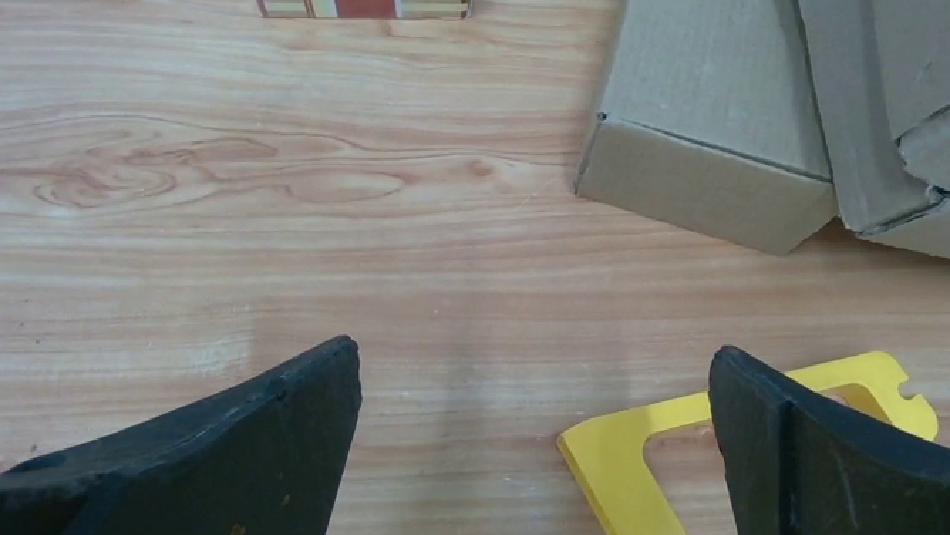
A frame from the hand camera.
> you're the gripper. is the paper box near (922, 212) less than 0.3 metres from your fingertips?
Yes.
